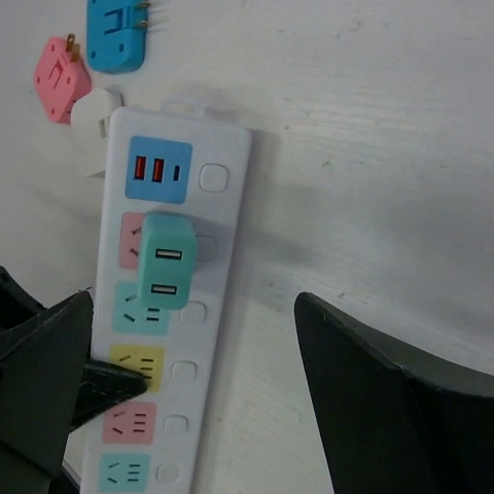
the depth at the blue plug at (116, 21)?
291 mm or so.

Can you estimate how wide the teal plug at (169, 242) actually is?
Roughly 29 mm.

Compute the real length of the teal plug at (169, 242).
About 51 mm, I think.

